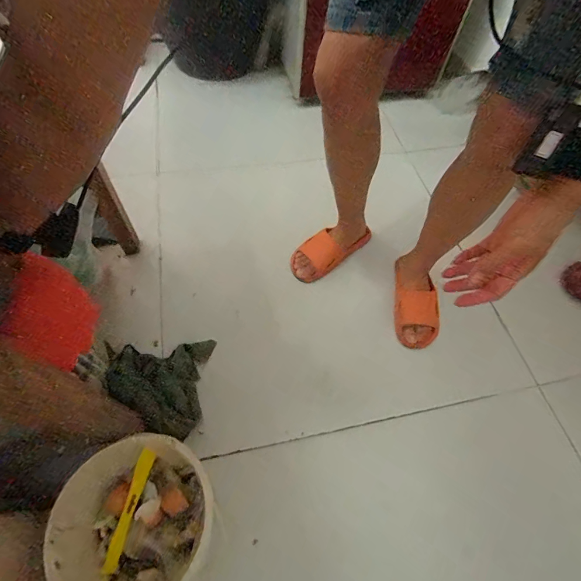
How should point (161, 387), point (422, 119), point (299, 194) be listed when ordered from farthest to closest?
point (422, 119), point (299, 194), point (161, 387)

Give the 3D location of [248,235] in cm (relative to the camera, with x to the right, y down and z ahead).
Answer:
(-11.8, -15.7, 95.1)

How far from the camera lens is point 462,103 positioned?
4.167ft

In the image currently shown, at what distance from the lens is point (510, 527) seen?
2.313 feet

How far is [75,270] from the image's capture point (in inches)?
29.17

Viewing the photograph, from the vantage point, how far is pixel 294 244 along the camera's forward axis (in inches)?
37.90

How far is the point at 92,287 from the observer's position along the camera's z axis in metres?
0.762

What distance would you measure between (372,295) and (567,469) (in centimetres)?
56.3

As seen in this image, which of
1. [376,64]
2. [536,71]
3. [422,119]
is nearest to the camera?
[536,71]

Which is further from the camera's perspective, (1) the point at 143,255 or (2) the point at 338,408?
(1) the point at 143,255

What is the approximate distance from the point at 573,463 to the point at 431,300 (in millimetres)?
447

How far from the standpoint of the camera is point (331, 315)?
35.93 inches

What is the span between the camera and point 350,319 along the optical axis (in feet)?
2.983

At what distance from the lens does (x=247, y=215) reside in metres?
0.973

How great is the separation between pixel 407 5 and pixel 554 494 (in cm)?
92.5

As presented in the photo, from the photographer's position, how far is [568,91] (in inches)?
16.11

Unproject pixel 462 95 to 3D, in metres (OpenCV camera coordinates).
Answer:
(0.645, -0.733, 1.261)

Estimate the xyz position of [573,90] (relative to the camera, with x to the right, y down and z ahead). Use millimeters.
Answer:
(342, -242, 406)

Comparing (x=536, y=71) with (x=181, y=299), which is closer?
(x=536, y=71)

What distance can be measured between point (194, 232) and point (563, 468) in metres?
1.022

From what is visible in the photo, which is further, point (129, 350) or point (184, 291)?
point (184, 291)

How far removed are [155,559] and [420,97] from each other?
155.1 cm

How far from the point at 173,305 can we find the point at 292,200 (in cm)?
45.3
